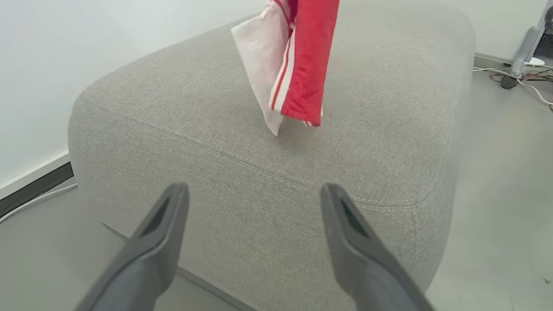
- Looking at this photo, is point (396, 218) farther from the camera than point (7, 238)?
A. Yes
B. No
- B.
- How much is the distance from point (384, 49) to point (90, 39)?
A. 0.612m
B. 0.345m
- A.
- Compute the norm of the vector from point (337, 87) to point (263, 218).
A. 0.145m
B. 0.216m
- B.
